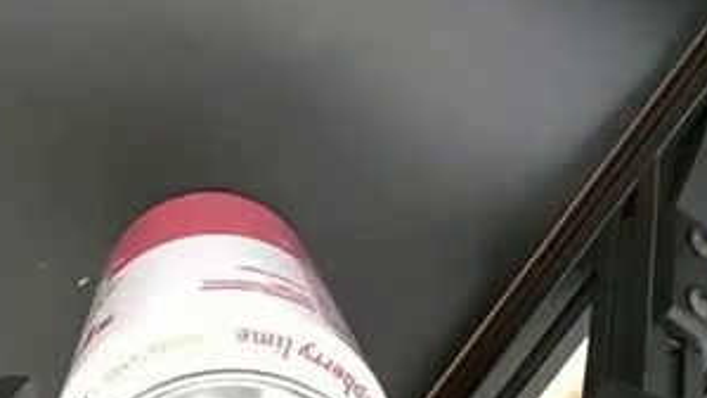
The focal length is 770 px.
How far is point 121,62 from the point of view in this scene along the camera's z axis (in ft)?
0.745

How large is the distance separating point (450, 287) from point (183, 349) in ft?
0.455

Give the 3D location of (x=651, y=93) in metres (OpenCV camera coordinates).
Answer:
(0.091, -0.032, 0.257)

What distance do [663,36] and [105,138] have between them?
173mm

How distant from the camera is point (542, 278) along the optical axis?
0.262 meters

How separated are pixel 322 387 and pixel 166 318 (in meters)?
0.033

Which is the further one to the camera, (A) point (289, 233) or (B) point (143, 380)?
(A) point (289, 233)

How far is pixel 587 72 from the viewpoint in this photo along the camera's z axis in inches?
9.93

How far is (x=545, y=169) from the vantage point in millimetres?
257

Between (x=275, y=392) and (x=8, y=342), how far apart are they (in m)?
0.140

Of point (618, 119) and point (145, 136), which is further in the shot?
point (618, 119)

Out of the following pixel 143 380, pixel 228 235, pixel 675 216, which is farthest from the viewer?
pixel 675 216

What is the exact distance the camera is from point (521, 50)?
0.248 metres

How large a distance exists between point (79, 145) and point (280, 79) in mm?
65

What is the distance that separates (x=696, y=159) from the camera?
0.764 ft

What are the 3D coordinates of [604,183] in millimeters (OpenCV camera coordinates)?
(78, -4, 257)

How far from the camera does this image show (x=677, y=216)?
0.743ft

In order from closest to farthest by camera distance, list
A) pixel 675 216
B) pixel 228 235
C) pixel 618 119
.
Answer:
pixel 228 235 < pixel 675 216 < pixel 618 119

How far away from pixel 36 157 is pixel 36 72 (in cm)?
2.6

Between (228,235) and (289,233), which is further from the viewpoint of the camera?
(289,233)

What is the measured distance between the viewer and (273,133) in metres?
0.240

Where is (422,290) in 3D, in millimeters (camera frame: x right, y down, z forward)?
(22, 31, 260)

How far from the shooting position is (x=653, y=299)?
21.4 centimetres
